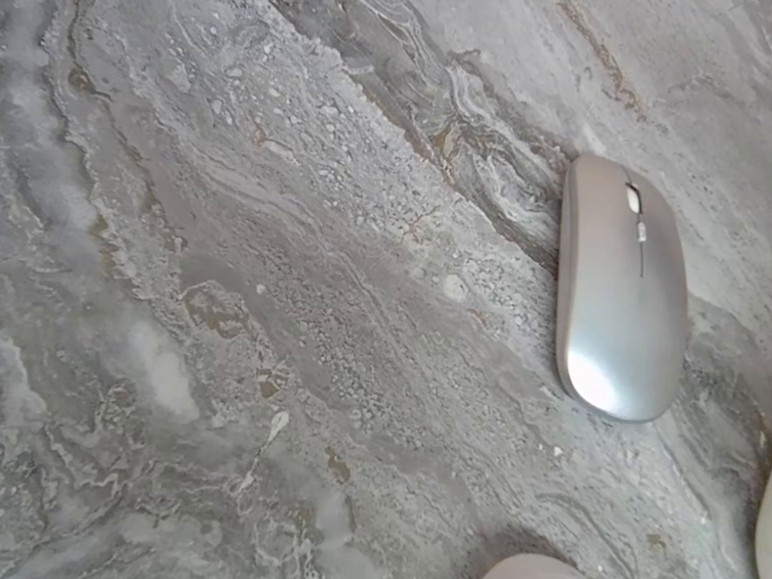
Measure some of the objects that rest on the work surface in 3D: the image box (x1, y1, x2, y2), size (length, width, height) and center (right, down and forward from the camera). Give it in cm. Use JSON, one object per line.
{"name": "silver computer mouse", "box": [555, 155, 688, 421], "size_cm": [9.9, 5.3, 2.5], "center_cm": [9.1, -0.1, 26.8]}

